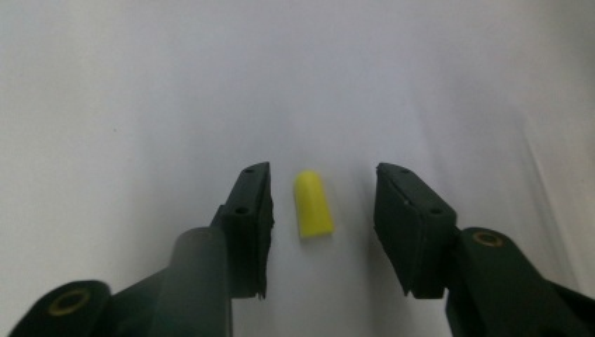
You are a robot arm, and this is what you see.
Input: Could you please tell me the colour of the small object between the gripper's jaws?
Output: The small object is yellow.
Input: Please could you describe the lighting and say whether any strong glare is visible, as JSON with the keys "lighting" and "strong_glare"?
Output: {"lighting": "soft and somewhat dim", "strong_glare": false}
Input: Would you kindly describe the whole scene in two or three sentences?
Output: Two dark gripper jaws reach in from the bottom of the photo, one on each side of a small yellow object with a rounded end. The object rests on a plain, pale surface. The jaws are open and there is a gap on each side of the object.
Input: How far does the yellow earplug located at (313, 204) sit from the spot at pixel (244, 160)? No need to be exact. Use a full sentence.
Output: From the spot at pixel (244, 160) to the yellow earplug located at (313, 204) it is 36 mm.
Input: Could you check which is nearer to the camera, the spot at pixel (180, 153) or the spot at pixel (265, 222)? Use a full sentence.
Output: Of the spot at pixel (180, 153) and the spot at pixel (265, 222), the shallower in depth is the spot at pixel (265, 222).
